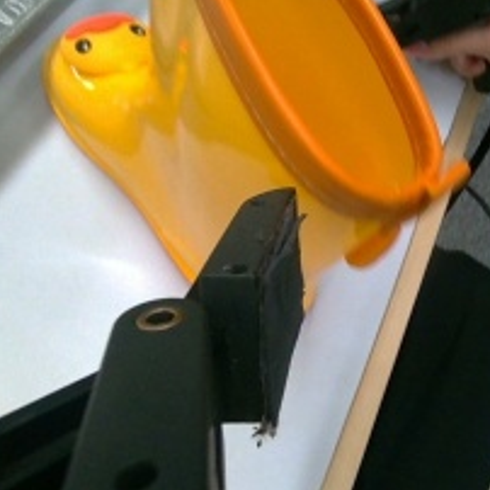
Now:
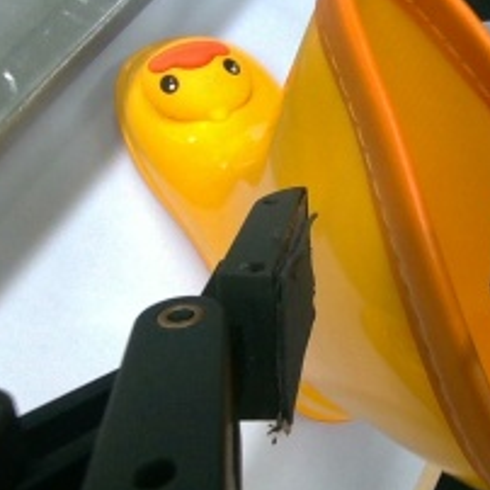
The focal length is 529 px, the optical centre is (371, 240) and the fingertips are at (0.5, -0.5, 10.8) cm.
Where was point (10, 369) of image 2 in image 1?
out of view
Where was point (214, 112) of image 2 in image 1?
[125, 65]
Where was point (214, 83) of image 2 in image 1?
[122, 42]
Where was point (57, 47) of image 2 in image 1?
out of view
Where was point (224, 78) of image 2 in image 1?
[131, 39]
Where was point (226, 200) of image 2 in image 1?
[140, 144]
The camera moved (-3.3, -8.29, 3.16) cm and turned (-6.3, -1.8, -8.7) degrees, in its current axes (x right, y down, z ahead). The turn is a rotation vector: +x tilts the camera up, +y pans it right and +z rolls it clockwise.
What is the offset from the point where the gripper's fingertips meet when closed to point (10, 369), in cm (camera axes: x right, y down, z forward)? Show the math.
In image 1: out of view, so can't triangulate
Depth by eye ≈ 23.2 cm
Right of the camera ≈ -16.0 cm
Down from the camera ≈ 5.7 cm
Offset = (right, down, depth) - fingertips = (-16.0, 5.7, 23.2) - (0.5, -0.5, 10.8) = (-16.5, 6.2, 12.4) cm
Between the fingers? no
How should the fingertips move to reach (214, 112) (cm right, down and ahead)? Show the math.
In image 1: (125, 65)
Lens distortion: small
Corrected for the turn = (125, 65) rotated by (6.3, 1.8, 8.7) degrees = (168, -35)
Parallax in y = -35 - 112 = -147 px
Pixels from centre = -35 - 240 = -275 px
Depth = (focal length × move down - pixels from centre × move ahead) / parallax = (529 × (-8.29) - (-275) × 3.16) / (-147) = (-4385.41 - (-869)) / (-147) = -3516.41 / (-147) = 23.9 cm
Right of the camera = (x - centre x) × depth / focal length = (214 - 371) × 23.9 / 529 = -7.1 cm
Down from the camera = (y - centre y) × depth / focal length = (112 - 240) × 23.9 / 529 = -5.8 cm
Offset = (right, down, depth) - fingertips = (-7.1, -5.8, 23.9) - (0.5, -0.5, 10.8) = (-7.6, -5.3, 13.1) cm
Between the fingers? no
